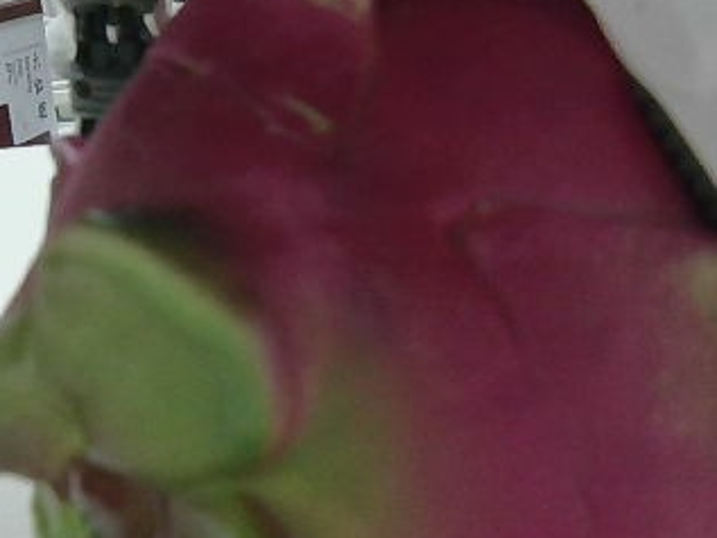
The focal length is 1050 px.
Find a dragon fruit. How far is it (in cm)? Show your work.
Position in the image: (385, 383)
Edges: (37, 482), (661, 149)
Size in the image = √((661 − 37)² + (482 − 149)²) = 707 px
Actual size ≈ 7.9 cm
Depth = focal length × actual size / size in the image = 1050 × 7.9 / 707 = 11.7 cm
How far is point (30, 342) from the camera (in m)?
0.11
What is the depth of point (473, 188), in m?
0.11
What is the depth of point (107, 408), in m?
0.10
